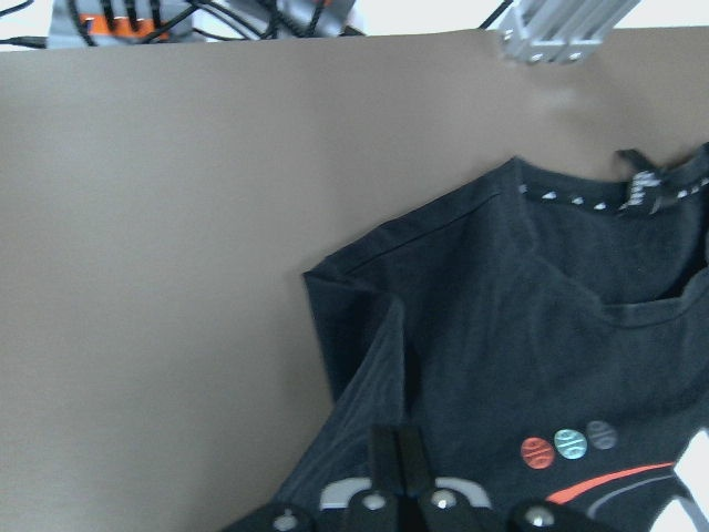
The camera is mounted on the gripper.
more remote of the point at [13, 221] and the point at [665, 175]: point at [665, 175]
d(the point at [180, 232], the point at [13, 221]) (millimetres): 81
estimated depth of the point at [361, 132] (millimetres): 306
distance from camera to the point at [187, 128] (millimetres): 290
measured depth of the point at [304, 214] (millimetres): 287
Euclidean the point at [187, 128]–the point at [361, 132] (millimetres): 100
